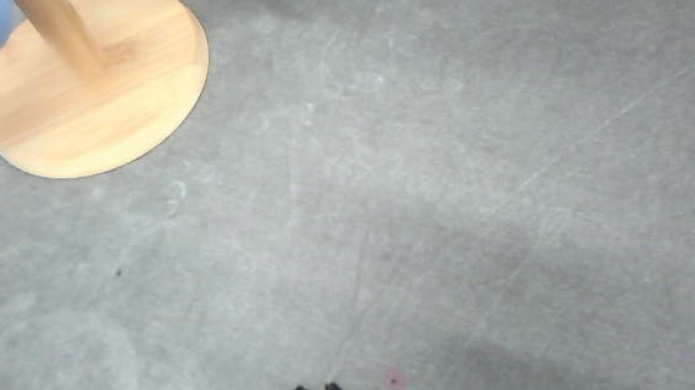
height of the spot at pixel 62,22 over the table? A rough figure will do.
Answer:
About 5 cm
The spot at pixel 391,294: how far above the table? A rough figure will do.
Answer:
About 0 cm
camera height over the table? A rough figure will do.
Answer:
About 25 cm
